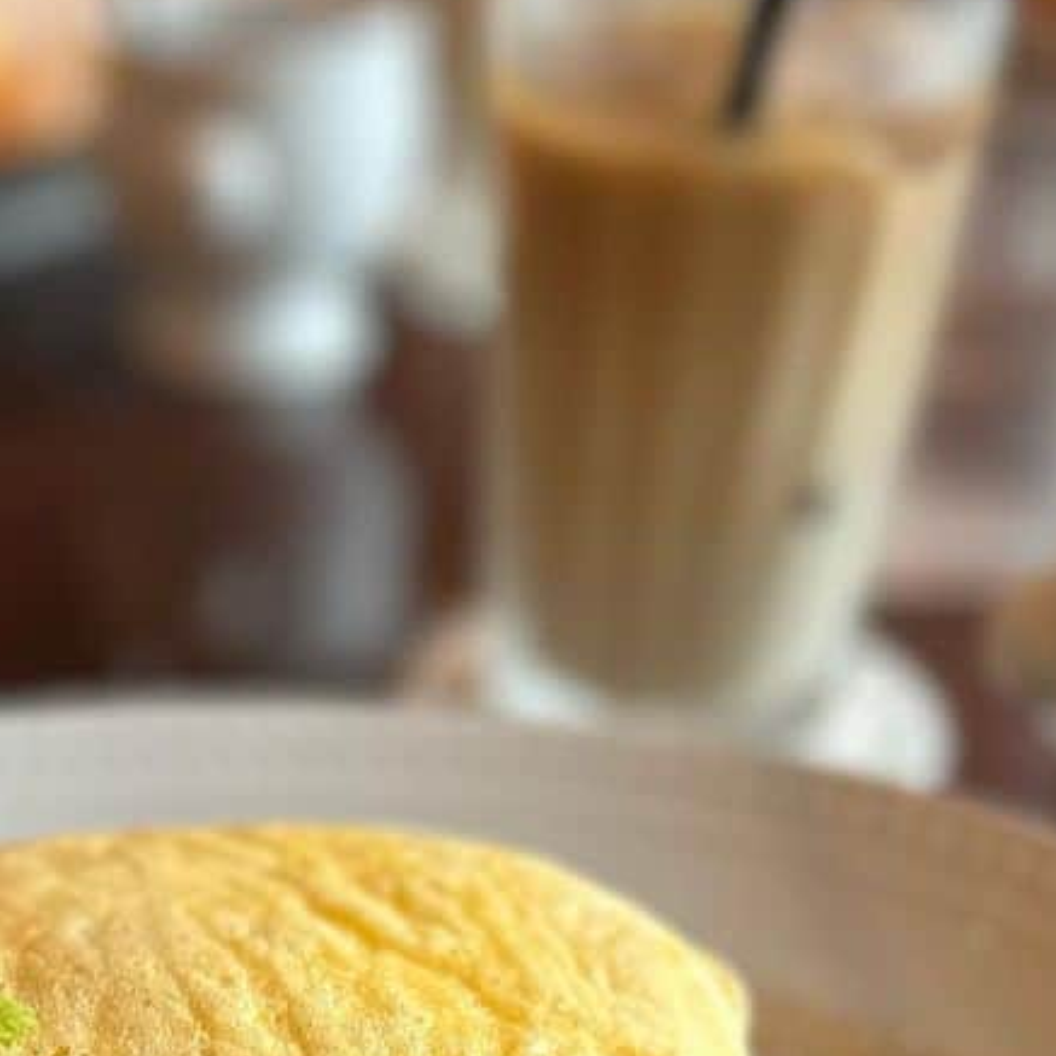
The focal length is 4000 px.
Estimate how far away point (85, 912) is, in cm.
51.8
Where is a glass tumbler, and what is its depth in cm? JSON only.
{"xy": [723, 264], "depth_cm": 64.9}
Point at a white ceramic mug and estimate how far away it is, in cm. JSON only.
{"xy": [257, 158], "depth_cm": 79.0}
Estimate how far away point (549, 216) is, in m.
0.661
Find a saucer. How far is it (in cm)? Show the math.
Position in the image: (827, 735)
Opposite edges: (404, 668), (958, 735)
Size in pixels = √((958 − 404)² + (735 − 668)²) = 558 px
True size ≈ 9.7 cm
Distance = focal length × true size / size in pixels = 4000 × 9.7 / 558 = 69.5 cm
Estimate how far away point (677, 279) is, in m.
0.652
